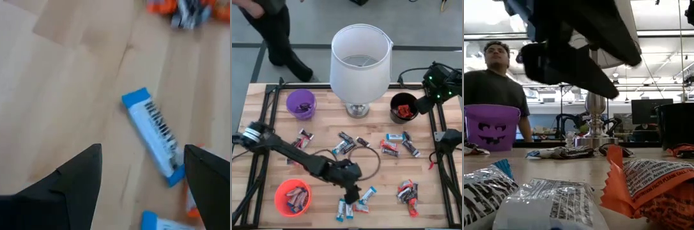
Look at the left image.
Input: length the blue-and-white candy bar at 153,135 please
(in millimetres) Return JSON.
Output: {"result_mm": 93}
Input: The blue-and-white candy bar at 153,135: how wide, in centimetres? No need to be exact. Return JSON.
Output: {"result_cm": 3}
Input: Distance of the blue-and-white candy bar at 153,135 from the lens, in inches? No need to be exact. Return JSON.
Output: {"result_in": 7}
